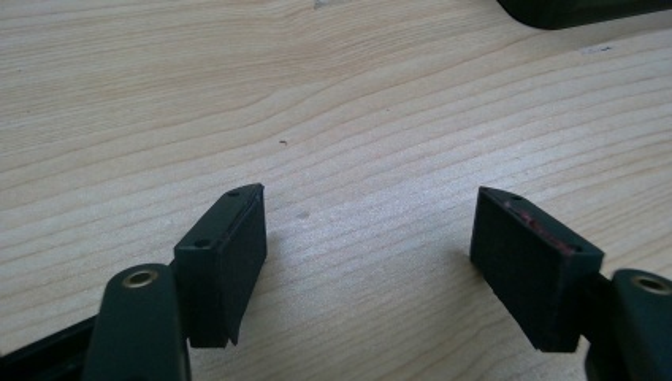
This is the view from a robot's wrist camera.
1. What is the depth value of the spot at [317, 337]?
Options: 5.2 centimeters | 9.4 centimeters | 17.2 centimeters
9.4 centimeters
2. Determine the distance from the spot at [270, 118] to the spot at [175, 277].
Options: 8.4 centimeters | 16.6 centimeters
8.4 centimeters
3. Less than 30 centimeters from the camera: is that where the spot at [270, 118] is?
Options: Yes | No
Yes
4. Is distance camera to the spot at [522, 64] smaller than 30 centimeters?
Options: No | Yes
Yes
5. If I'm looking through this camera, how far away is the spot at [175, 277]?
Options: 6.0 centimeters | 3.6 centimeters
6.0 centimeters
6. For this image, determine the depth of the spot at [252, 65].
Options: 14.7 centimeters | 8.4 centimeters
14.7 centimeters
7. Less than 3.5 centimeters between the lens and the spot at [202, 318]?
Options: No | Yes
No
